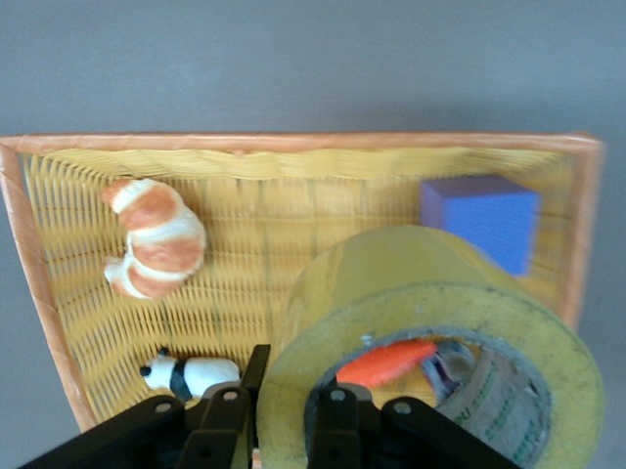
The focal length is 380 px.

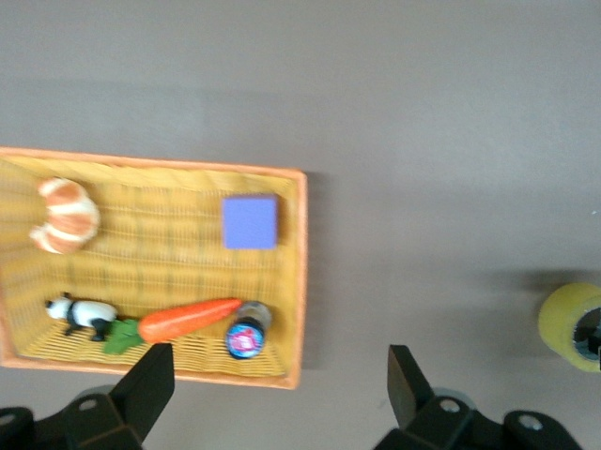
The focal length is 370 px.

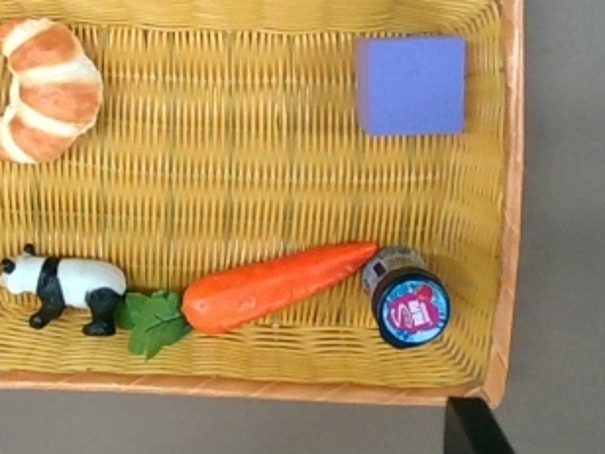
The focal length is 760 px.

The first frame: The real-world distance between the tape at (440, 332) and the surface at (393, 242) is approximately 0.038 m.
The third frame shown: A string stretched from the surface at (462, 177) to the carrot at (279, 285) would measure 0.148 m.
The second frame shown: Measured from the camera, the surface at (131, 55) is 0.464 m away.
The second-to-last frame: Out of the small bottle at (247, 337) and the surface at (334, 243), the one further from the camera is the surface at (334, 243).
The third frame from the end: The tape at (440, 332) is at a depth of 0.110 m.
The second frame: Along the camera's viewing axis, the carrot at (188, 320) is 0.491 m out.
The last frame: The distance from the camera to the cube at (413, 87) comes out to 0.476 m.
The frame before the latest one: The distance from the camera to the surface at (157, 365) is 0.134 m.
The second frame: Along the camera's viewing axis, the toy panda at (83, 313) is 0.490 m out.
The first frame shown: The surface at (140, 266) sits 0.285 m from the camera.
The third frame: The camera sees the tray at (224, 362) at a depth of 0.542 m.
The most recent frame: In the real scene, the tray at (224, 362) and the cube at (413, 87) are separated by 0.230 m, point to point.
